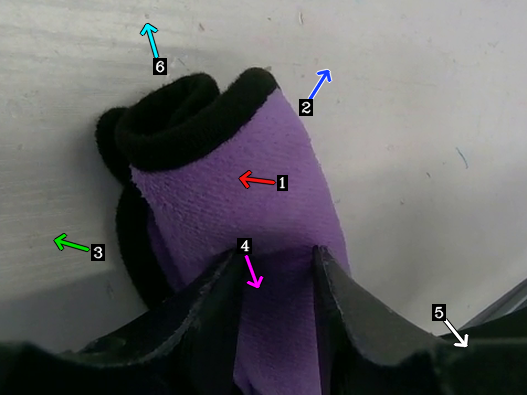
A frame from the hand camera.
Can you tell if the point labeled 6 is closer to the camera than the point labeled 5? No.
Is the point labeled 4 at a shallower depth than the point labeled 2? Yes.
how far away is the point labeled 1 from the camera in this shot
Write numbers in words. Thirteen centimetres.
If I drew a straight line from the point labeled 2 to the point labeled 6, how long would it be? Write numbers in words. Nine centimetres.
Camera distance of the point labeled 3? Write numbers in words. Fourteen centimetres.
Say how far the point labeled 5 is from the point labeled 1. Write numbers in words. Ten centimetres.
